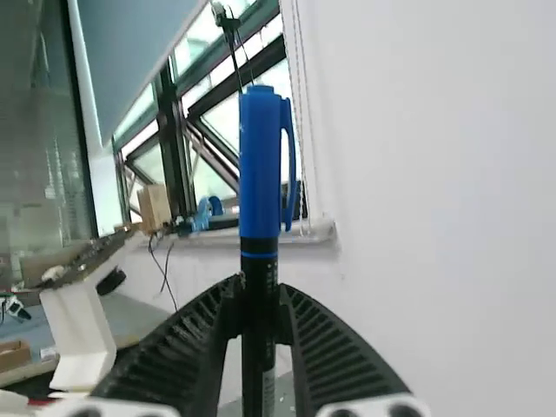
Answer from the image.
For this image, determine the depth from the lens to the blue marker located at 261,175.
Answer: 11.6cm.
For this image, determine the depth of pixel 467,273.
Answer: 47.4cm.
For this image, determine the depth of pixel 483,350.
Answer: 47.1cm.
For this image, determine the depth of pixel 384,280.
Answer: 57.6cm.
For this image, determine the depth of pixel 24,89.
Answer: 196.7cm.
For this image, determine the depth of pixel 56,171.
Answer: 197.5cm.
